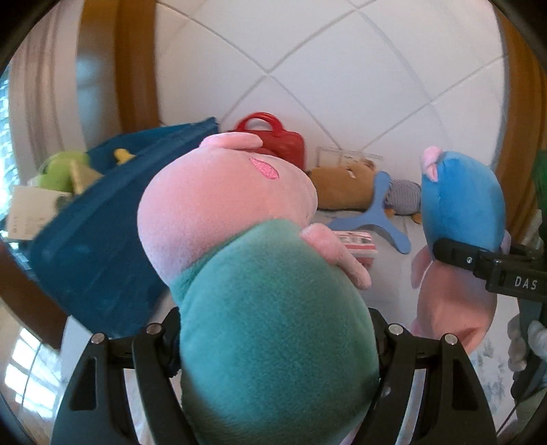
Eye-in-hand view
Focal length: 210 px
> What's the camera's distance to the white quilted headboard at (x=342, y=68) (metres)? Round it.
0.50 metres or so.
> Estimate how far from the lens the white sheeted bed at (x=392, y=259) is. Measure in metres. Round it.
Around 0.52 metres.
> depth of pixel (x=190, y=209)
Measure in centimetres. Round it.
It's about 9 centimetres away.
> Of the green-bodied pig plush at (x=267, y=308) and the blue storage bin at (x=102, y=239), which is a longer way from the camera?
The blue storage bin, I'd say.
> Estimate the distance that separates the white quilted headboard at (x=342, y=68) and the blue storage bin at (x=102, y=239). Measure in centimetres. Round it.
About 75 centimetres.
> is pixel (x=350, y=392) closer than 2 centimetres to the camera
nope
